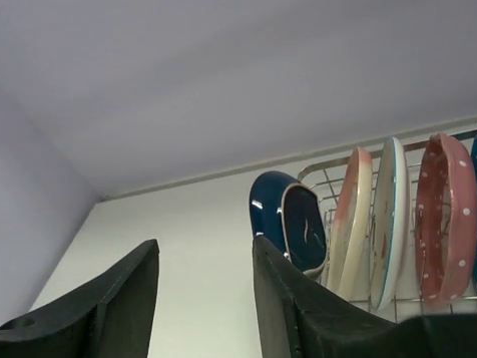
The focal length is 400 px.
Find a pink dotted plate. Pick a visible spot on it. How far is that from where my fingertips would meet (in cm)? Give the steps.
Where the fingertips would meet: at (205, 245), depth ≈ 14.9 cm
Pink dotted plate: at (450, 267), depth ≈ 35.6 cm
Forward = object depth - fingertip depth = 35.6 - 14.9 = 20.7 cm
Right of the fingertips ≈ 21.5 cm
Down from the fingertips ≈ 4.7 cm
Straight-line distance = √(forward² + right² + down²) = √(20.7² + 21.5² + 4.7²) = 30.2 cm
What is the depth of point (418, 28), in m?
0.61
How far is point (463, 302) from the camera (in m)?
0.47
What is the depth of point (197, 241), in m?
0.78
